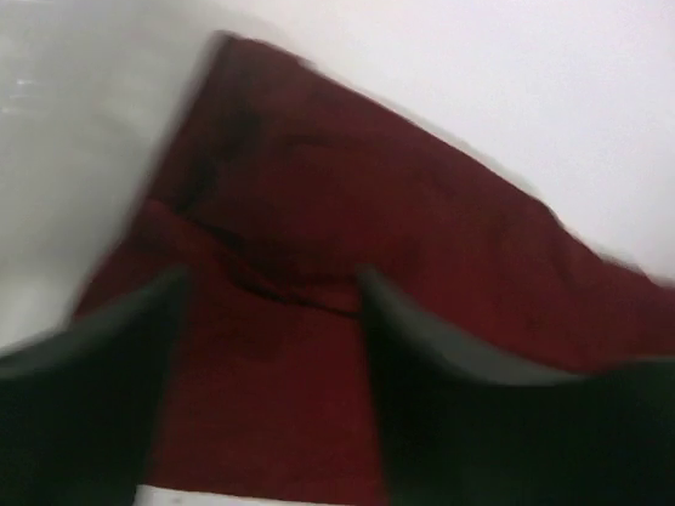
<question>What's the along-axis gap between the gripper tips and the maroon cloth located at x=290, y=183 in inches?</question>
<answer>2.4 inches</answer>
<question>hand lined up w/ the maroon cloth to within 0.5 inches? Reply YES or NO.</question>
<answer>NO</answer>
